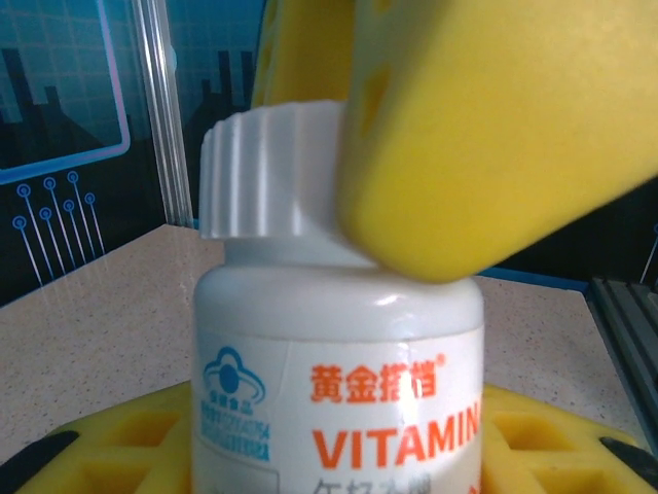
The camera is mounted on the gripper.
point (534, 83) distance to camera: 0.04 metres
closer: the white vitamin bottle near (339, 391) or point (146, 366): the white vitamin bottle near (339, 391)
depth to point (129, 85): 0.66 metres
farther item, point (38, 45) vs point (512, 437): point (38, 45)
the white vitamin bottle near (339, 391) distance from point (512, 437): 0.04 metres
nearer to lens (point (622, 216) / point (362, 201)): point (362, 201)
